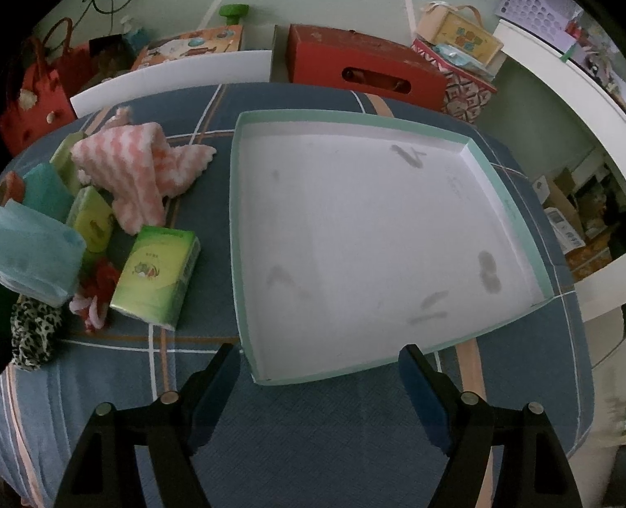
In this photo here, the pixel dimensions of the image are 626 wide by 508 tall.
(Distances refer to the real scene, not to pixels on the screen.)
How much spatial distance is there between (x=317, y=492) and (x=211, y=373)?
0.12m

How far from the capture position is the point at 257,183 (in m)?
0.21

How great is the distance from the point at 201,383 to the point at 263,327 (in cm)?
8.4

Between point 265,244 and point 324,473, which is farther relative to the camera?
point 265,244

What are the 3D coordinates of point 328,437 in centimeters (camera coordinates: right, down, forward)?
(0.9, 11.5, 12.9)

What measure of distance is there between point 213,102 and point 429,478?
459mm

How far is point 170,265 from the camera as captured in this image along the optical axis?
0.468ft

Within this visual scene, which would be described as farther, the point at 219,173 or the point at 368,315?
the point at 219,173

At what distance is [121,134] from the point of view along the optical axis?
13.3cm

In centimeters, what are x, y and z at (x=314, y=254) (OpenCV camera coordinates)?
(0.1, 0.0, 18.5)

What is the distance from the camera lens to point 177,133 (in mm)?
236

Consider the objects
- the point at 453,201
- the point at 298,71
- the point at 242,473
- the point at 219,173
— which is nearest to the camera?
the point at 242,473

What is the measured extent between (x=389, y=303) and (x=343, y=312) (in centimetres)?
3.6

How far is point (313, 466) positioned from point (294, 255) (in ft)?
0.49

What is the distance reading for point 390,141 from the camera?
0.27 m

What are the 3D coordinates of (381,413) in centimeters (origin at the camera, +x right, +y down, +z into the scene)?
(4.6, 10.6, 14.1)

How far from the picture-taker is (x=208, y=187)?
0.20 meters

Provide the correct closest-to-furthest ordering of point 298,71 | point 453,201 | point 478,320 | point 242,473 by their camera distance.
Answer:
1. point 242,473
2. point 478,320
3. point 453,201
4. point 298,71

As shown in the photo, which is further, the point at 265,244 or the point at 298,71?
the point at 298,71

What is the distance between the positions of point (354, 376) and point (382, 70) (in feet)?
1.73

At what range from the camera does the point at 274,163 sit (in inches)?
8.74

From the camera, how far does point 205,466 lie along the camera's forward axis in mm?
106

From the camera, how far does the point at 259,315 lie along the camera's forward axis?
159 mm
